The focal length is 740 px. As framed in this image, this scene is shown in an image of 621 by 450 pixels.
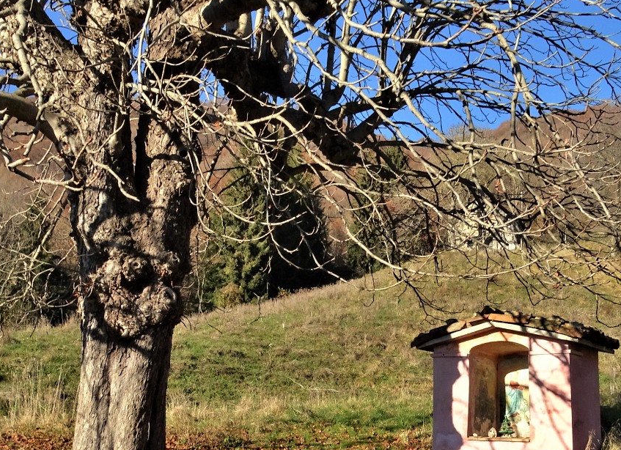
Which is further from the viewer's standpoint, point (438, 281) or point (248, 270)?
point (248, 270)

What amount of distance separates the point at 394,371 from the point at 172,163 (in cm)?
1401

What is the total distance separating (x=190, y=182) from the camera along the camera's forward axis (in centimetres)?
664

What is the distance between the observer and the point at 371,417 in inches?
537

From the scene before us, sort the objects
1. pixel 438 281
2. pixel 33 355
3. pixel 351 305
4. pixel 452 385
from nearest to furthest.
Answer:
1. pixel 438 281
2. pixel 452 385
3. pixel 33 355
4. pixel 351 305

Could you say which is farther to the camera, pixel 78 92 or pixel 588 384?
pixel 588 384

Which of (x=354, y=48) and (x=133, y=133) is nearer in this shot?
(x=354, y=48)

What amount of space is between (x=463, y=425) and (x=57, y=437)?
5.85 meters

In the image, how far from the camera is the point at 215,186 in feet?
23.7

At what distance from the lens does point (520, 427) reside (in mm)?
10071

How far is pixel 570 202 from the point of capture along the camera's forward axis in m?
6.84

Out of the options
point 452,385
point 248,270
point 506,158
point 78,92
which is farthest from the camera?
point 248,270

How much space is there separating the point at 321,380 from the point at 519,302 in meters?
9.38

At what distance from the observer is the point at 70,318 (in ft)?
80.7

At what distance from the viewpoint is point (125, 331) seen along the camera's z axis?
6.26 meters

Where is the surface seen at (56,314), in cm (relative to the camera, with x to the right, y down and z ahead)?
(-965, 344, 2812)

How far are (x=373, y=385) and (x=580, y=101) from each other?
13027mm

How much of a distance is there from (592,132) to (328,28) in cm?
276

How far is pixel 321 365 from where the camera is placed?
1986 centimetres

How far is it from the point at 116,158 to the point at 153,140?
0.39m

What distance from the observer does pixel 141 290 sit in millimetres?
6387

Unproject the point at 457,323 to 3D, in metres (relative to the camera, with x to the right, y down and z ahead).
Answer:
(1.95, 1.31, 9.62)

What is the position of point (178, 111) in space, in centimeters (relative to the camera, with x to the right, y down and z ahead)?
(-115, -98, 654)
